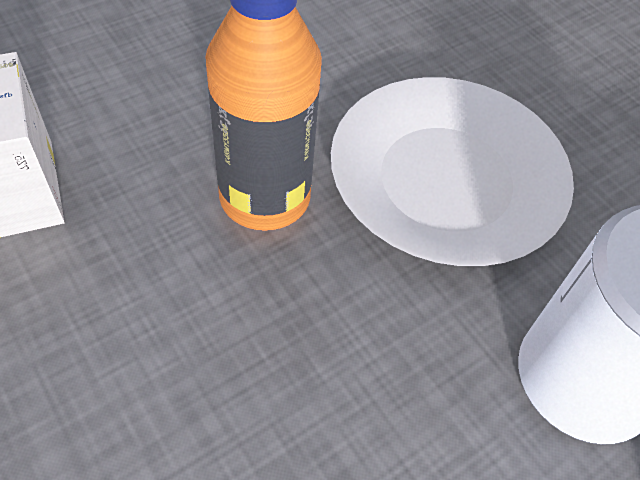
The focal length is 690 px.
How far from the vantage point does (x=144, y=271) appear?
0.388 meters

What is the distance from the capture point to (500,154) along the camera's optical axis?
0.448m

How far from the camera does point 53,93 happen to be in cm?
45.9

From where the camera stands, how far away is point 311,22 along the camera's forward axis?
20.29 inches

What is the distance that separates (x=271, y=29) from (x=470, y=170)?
18.5 centimetres

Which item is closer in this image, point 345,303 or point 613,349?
point 613,349

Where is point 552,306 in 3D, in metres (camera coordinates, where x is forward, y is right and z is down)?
(0.326, 0.110, 0.031)

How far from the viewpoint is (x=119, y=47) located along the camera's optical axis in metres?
0.488

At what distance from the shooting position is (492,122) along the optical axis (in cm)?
45.5

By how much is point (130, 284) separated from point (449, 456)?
193mm

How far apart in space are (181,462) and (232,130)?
0.163m

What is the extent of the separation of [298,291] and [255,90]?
0.398 ft

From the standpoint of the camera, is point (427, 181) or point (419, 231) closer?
point (419, 231)

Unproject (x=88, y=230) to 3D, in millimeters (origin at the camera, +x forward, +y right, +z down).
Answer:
(401, -135, -6)

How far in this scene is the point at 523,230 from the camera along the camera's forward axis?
15.91 inches

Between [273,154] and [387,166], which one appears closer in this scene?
[273,154]

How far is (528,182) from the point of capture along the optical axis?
43.1 centimetres

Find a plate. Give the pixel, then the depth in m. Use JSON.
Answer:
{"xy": [452, 171], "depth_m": 0.438}
